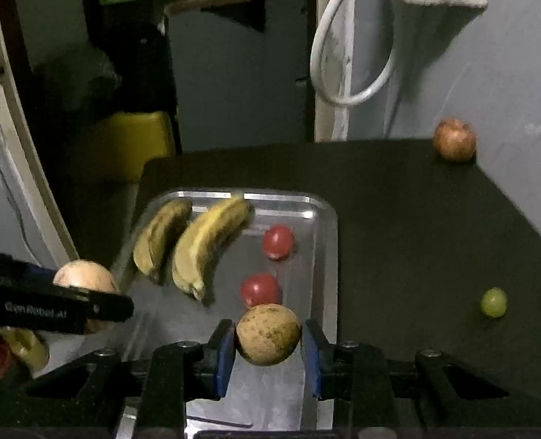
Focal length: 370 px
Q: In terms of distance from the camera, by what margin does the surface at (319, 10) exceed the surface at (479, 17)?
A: 26.9cm
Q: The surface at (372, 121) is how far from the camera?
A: 80.8cm
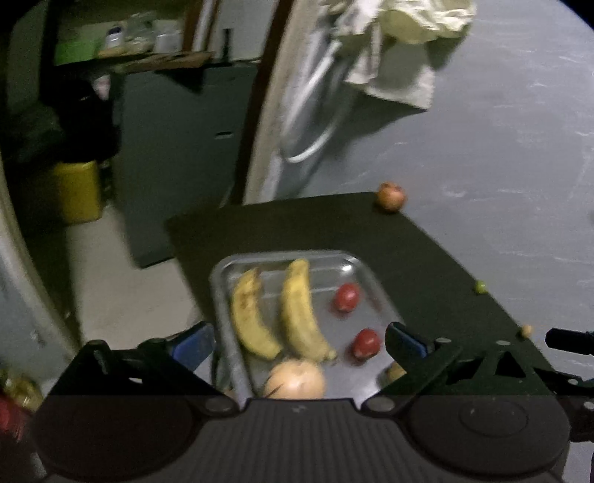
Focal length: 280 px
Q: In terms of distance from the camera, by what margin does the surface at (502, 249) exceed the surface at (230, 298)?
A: 13.6cm
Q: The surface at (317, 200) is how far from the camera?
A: 50.3cm
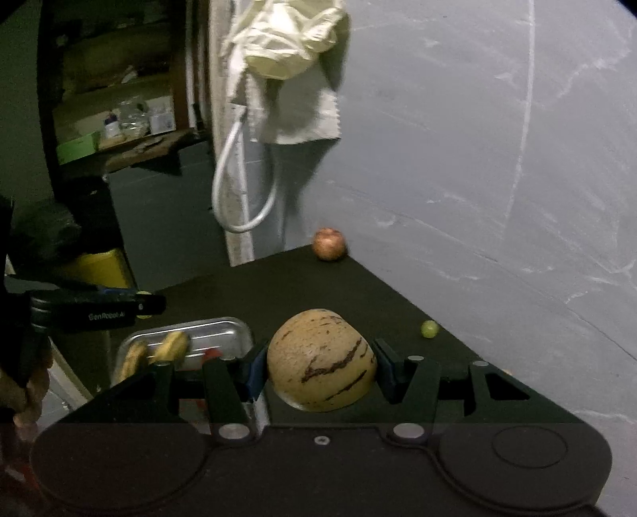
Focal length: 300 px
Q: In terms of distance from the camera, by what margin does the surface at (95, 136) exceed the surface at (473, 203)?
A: 92.1cm
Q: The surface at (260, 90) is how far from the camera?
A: 45.5cm
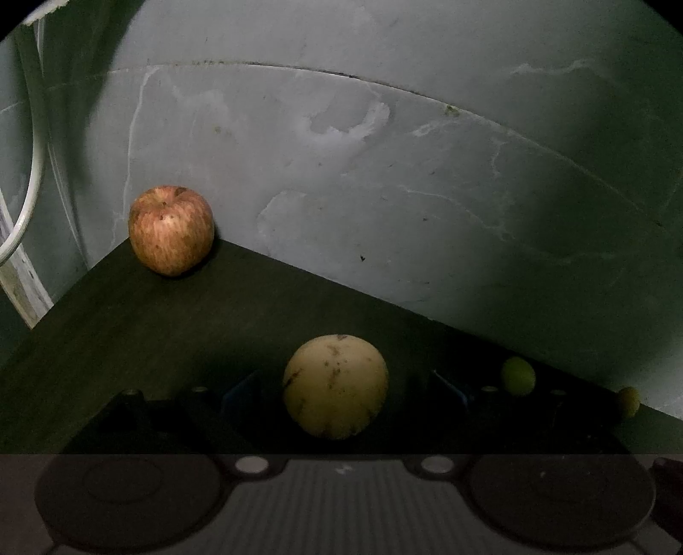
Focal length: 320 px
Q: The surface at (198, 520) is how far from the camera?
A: 4.0cm
